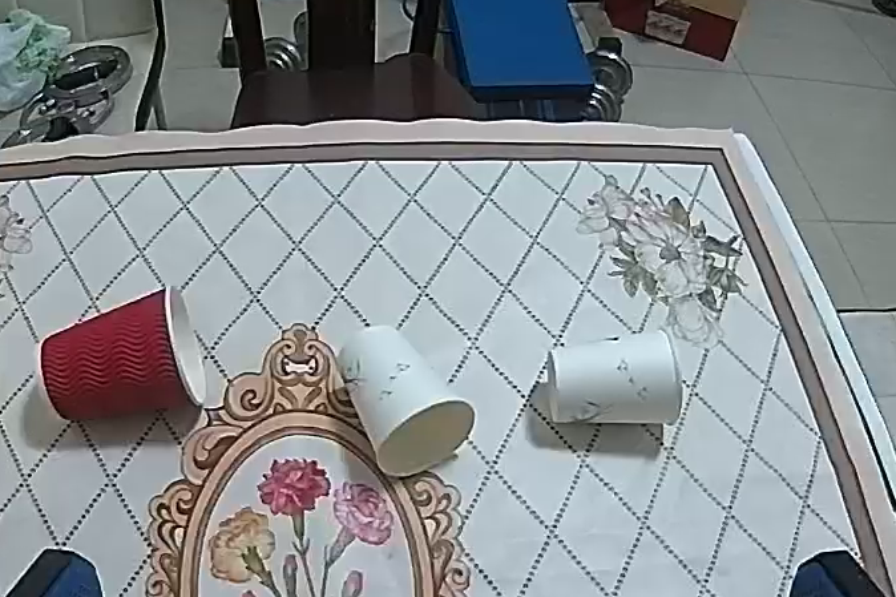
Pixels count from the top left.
The estimate for the length of the white cup at (411,418) is 4.0 inches.
The breadth of the white cup at (411,418) is about 2.3 inches.
The red cup at (137,358) is at a depth of 20.2 inches.
